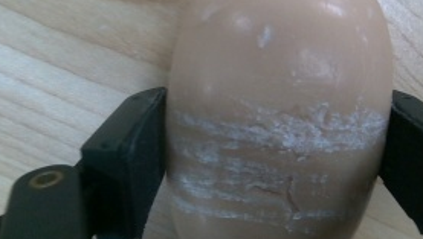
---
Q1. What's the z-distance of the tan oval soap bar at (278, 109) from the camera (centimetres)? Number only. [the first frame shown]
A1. 6.6

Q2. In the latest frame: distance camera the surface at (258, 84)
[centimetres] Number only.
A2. 6.6

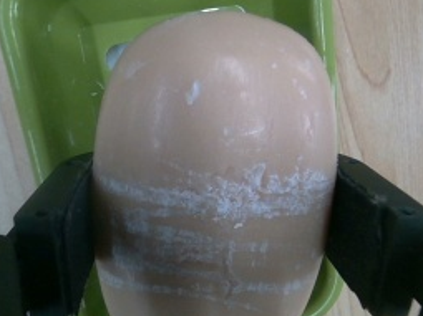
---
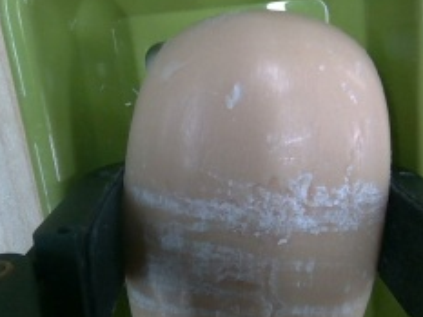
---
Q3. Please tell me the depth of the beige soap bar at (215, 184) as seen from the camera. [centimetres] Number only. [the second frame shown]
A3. 6.2

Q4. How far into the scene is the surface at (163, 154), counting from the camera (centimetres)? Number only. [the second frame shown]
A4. 6.2

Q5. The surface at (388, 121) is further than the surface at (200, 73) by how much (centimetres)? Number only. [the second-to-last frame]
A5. 9.2

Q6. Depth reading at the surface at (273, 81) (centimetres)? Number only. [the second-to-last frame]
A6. 6.4

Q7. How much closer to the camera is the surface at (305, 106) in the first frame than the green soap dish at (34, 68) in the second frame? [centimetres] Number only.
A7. 2.7

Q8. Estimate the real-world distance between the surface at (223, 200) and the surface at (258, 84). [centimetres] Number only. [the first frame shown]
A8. 2.8

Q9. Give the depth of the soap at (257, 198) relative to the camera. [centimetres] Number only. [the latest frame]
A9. 6.2

